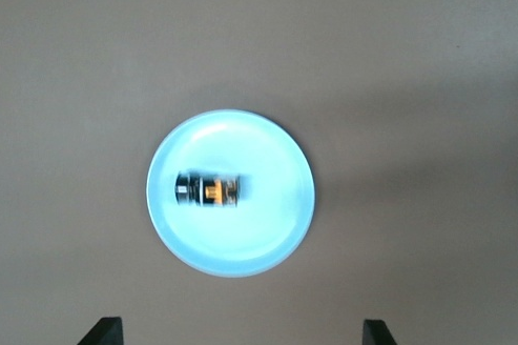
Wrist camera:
Determine whether the blue plate seen at (242,240) is narrower than 20 inches. yes
So how far away from us is the blue plate seen at (242,240) in this picture? In this image, the depth of the blue plate seen at (242,240) is roughly 18.5 inches.
